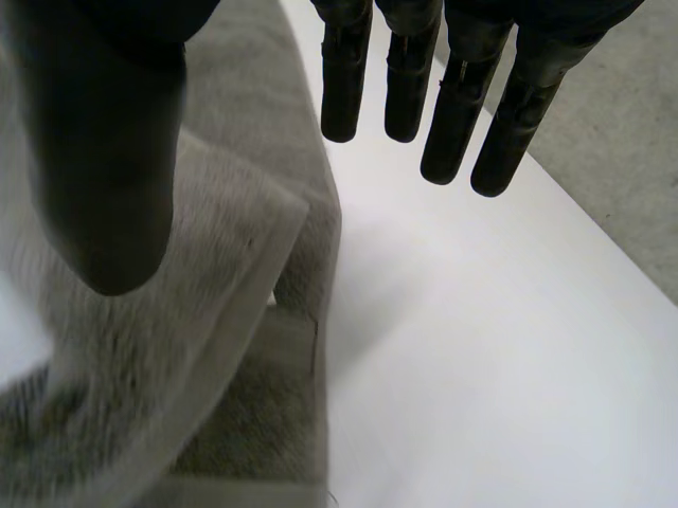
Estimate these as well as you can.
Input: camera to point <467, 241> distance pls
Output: 38.0 cm
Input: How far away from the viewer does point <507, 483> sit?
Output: 25.0 cm
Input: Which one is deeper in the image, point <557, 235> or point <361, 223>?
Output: Point <557, 235>
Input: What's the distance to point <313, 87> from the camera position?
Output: 42.1 cm
